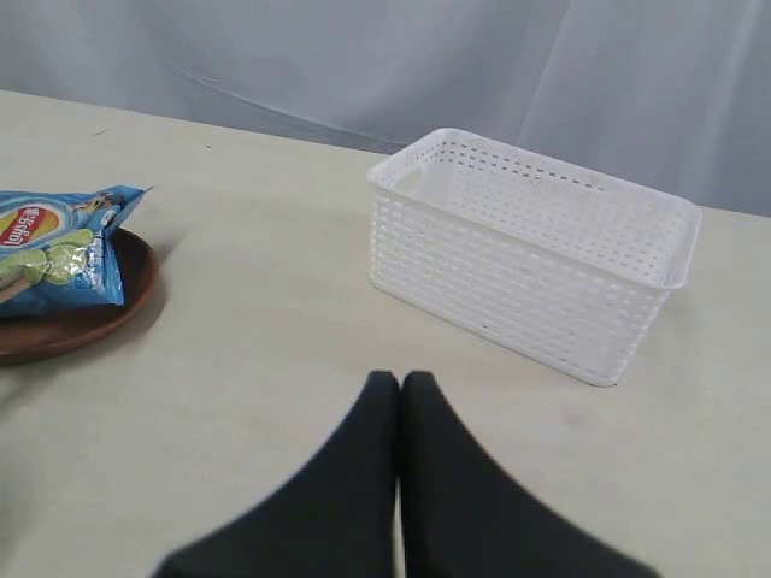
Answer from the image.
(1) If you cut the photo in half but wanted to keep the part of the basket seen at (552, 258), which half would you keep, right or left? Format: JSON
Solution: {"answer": "right"}
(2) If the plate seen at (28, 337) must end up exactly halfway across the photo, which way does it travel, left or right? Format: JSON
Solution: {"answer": "right"}
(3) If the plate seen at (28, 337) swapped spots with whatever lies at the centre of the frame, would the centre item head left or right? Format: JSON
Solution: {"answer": "left"}
